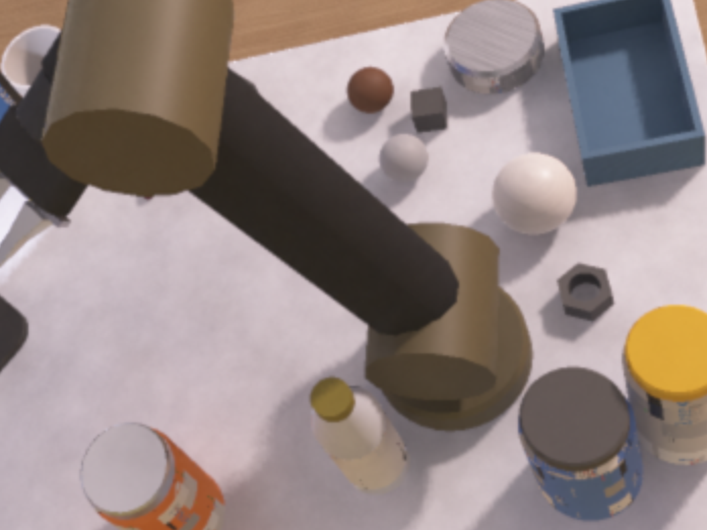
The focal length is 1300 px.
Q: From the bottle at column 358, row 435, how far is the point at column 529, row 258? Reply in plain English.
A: Taking depth into account, the bottle at column 358, row 435 and the point at column 529, row 258 are 0.249m apart.
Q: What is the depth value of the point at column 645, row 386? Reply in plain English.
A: The distance between the lens and the point at column 645, row 386 is 0.904m.
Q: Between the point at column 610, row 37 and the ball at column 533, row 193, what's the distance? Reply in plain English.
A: The point at column 610, row 37 and the ball at column 533, row 193 are 0.203m apart.
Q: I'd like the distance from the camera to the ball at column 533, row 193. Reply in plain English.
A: The camera is separated from the ball at column 533, row 193 by 1.073m.
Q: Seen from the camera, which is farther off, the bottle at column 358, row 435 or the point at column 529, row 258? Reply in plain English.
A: Comparing how far the bottle at column 358, row 435 and the point at column 529, row 258 are from the camera, the farther is the point at column 529, row 258.
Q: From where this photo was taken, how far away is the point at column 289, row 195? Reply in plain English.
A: Measured from the camera, the point at column 289, row 195 is 0.805m away.
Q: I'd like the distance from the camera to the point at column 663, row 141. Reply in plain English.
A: The point at column 663, row 141 is at a depth of 1.085m.
